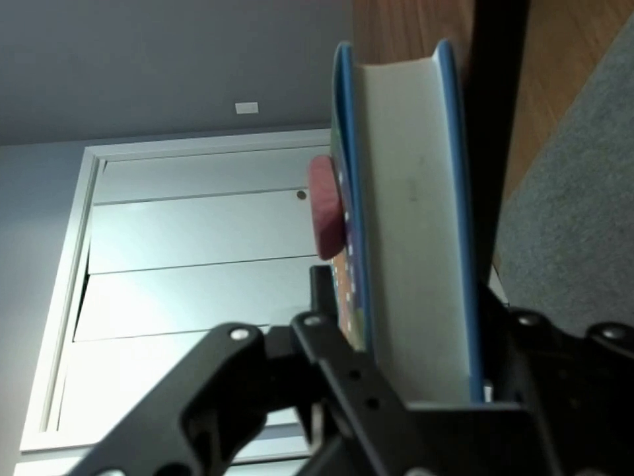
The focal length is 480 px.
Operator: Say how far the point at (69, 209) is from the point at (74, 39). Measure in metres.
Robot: It's about 0.88 meters.
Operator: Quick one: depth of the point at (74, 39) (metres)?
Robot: The camera is 2.15 meters from the point at (74, 39).
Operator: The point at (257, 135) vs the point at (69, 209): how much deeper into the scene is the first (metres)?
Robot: About 0.41 meters further away.
